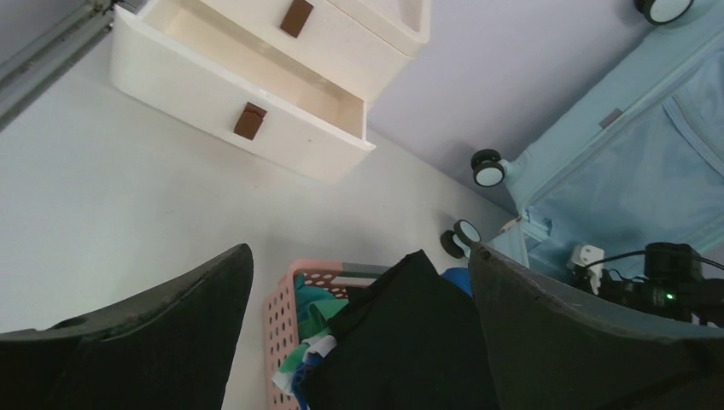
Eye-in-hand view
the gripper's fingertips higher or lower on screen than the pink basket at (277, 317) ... higher
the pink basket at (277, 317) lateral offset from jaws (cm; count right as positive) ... -8
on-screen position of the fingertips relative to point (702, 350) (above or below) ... above
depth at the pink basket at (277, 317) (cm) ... 36
